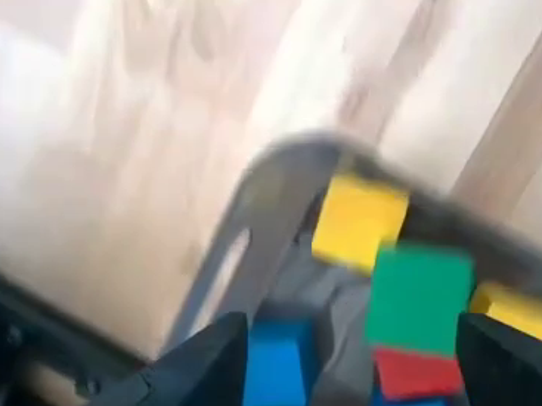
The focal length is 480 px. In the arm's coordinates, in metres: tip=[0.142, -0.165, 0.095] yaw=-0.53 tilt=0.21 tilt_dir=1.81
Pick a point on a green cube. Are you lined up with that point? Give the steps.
Green cube: pixel (423, 275)
Going straight down, the gripper lands at: (360, 265)
Gap right in the picture ≈ 0.021 m
Gap up in the picture ≈ 0.002 m
Picture right, in the arm's axes = (cos(yaw), sin(yaw)) = (cos(-0.53), sin(-0.53)) = (0.863, -0.506)
Picture up, in the arm's axes = (-sin(yaw), cos(yaw)) = (0.506, 0.863)
Move = gap right × picture right + gap up × picture up = 0.021 × (0.863, -0.506) + 0.002 × (0.506, 0.863) = (0.019, -0.009) m
New position = tip + move = (0.142, -0.165) + (0.019, -0.009) = (0.161, -0.174) m
Length of the move = √(0.019² + (-0.009)²) = 0.021 m
Lined up (within 0.02 m)? 0.021 ≥ 0.02, so no
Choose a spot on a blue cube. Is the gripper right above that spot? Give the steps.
Blue cube: pixel (281, 374)
Going straight down, the gripper lands at: (360, 265)
Gap right in the picture ≈ -0.031 m
Gap up in the picture ≈ -0.046 m
Picture right, in the arm's axes = (cos(yaw), sin(yaw)) = (cos(-0.53), sin(-0.53)) = (0.863, -0.506)
Picture up, in the arm's axes = (-sin(yaw), cos(yaw)) = (0.506, 0.863)
Move = gap right × picture right + gap up × picture up = -0.031 × (0.863, -0.506) + (-0.046) × (0.506, 0.863) = (-0.050, -0.024) m
New position = tip + move = (0.142, -0.165) + (-0.050, -0.024) = (0.092, -0.189) m
Length of the move = √((-0.050)² + (-0.024)²) = 0.055 m
Lined up (within 0.02 m)? 0.055 ≥ 0.02, so no
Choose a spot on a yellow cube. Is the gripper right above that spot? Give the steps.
Yellow cube: pixel (364, 204)
Going straight down, the gripper lands at: (360, 265)
Gap right in the picture ≈ 0.001 m
Gap up in the picture ≈ 0.022 m
Picture right, in the arm's axes = (cos(yaw), sin(yaw)) = (cos(-0.53), sin(-0.53)) = (0.863, -0.506)
Picture up, in the arm's axes = (-sin(yaw), cos(yaw)) = (0.506, 0.863)
Move = gap right × picture right + gap up × picture up = 0.001 × (0.863, -0.506) + 0.022 × (0.506, 0.863) = (0.012, 0.018) m
New position = tip + move = (0.142, -0.165) + (0.012, 0.018) = (0.154, -0.147) m
Length of the move = √(0.012² + 0.018²) = 0.022 m
Lined up (within 0.02 m)? 0.022 ≥ 0.02, so no
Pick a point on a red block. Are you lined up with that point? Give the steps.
Red block: pixel (420, 375)
Going straight down, the gripper lands at: (360, 265)
Gap right in the picture ≈ 0.024 m
Gap up in the picture ≈ -0.041 m
Picture right, in the arm's axes = (cos(yaw), sin(yaw)) = (cos(-0.53), sin(-0.53)) = (0.863, -0.506)
Picture up, in the arm's axes = (-sin(yaw), cos(yaw)) = (0.506, 0.863)
Move = gap right × picture right + gap up × picture up = 0.024 × (0.863, -0.506) + (-0.041) × (0.506, 0.863) = (0.000, -0.048) m
New position = tip + move = (0.142, -0.165) + (0.000, -0.048) = (0.142, -0.213) m
Length of the move = √(0.000² + (-0.048)²) = 0.048 m
Lined up (within 0.02 m)? 0.048 ≥ 0.02, so no
